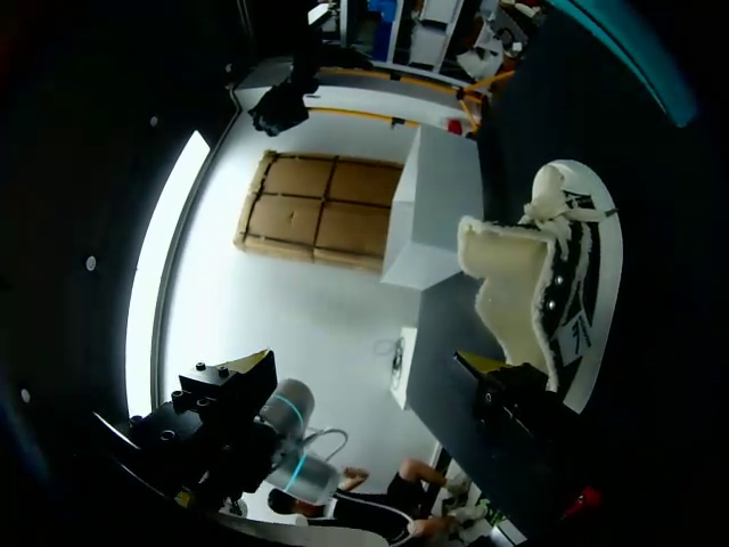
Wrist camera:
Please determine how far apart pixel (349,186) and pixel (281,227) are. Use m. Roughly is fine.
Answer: 0.5 m.
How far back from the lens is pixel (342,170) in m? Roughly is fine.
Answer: 1.6 m.
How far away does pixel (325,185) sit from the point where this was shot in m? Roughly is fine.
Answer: 1.6 m.
